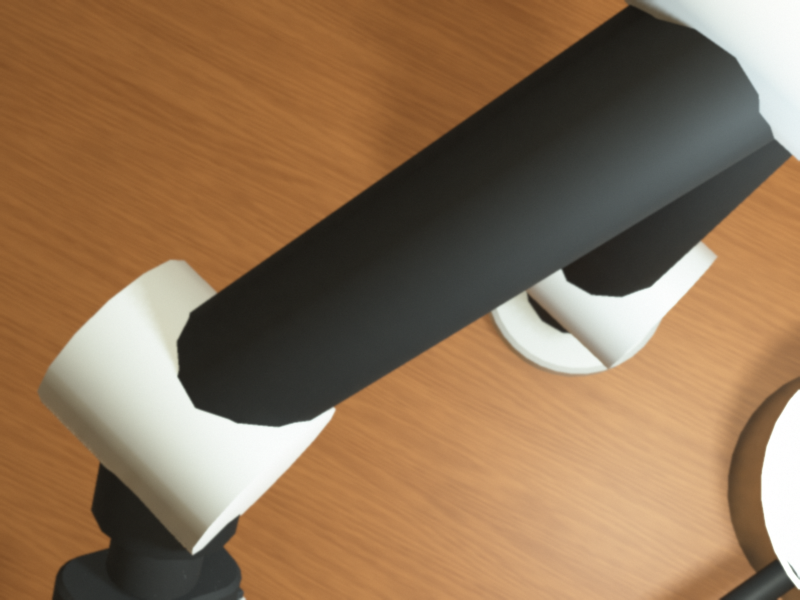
**camera-to-surface at (279, 508) minus camera-to-surface at (774, 165)? Give it in inches.**
around 16.1 inches

**I want to know how far the surface at (755, 412) is from the camera. Give it in inches.**
around 40.8 inches

**Estimate the camera's range to the surface at (664, 325). Give it in inches.**
around 41.6 inches

**From this vantage point, how far off is the surface at (465, 548)? Give it in inches.**
around 40.7 inches

**Are the camera and the surface at (774, 504) more than 20 inches apart? Answer yes or no.**
yes

**Please report the distance between the lens and the surface at (662, 311). Give it in inches.**
around 33.6 inches

**Quick check: how far is the surface at (755, 412) from the surface at (774, 504)? Give it in inches.**
around 2.7 inches

